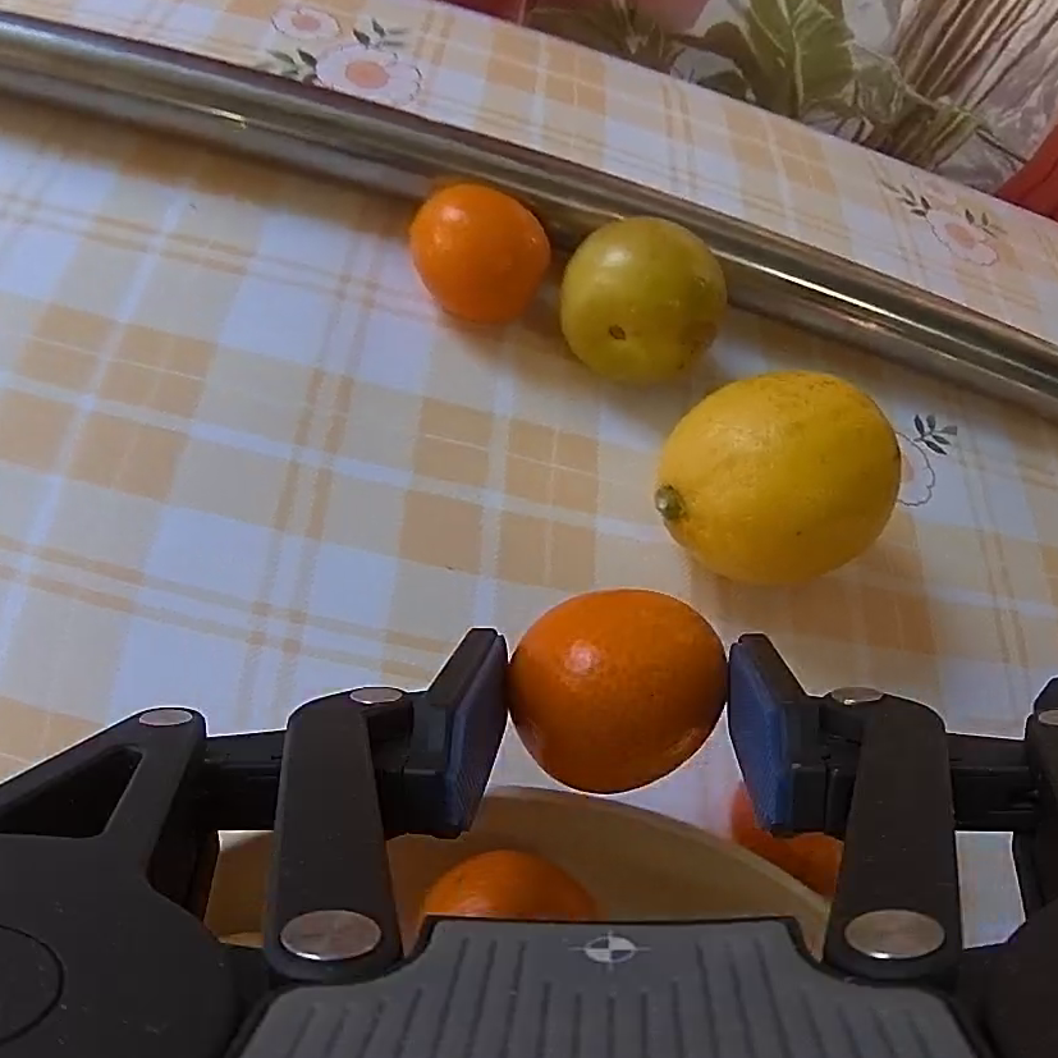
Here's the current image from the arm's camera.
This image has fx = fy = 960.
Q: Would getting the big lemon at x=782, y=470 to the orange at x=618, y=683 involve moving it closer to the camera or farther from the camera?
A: closer
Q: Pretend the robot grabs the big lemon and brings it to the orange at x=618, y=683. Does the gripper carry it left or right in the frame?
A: left
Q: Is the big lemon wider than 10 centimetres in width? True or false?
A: False.
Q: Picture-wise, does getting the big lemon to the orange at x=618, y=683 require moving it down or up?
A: down
